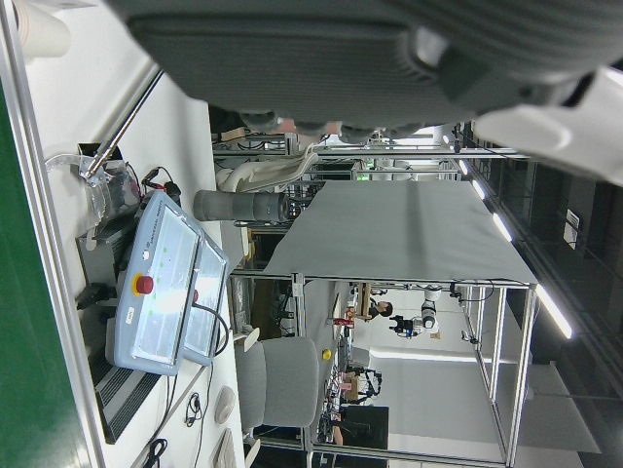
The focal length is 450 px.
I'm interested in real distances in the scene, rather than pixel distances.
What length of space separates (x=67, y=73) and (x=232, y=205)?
526mm

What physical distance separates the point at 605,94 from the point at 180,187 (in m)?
1.03

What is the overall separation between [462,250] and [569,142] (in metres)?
2.33

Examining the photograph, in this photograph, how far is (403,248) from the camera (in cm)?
235.1

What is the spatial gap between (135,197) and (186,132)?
310 millimetres

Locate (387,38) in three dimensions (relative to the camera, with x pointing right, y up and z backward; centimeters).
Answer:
(1.3, 3.4, -8.0)

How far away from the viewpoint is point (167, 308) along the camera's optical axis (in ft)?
2.74

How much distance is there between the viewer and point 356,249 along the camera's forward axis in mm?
2327

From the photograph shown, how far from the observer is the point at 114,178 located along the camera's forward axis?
775mm

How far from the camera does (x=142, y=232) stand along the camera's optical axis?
0.75 m

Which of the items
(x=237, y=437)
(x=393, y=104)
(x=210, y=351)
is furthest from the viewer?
(x=237, y=437)

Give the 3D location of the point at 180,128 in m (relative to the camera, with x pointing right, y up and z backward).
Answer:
(-0.310, 0.243, -1.053)

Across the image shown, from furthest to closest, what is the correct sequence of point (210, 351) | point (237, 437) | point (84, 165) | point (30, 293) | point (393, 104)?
point (237, 437), point (210, 351), point (84, 165), point (30, 293), point (393, 104)

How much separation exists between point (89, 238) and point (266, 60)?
0.72m

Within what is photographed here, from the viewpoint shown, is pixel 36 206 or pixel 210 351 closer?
pixel 36 206

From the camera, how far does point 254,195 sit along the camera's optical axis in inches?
45.83

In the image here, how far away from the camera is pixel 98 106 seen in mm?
766

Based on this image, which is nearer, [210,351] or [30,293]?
[30,293]

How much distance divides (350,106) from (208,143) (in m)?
1.16

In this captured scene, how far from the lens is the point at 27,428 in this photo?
28.3 centimetres

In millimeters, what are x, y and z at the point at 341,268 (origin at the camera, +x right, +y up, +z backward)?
(132, -172, -2116)

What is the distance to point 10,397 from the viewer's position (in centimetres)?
26.9

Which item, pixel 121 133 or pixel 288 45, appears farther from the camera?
pixel 121 133
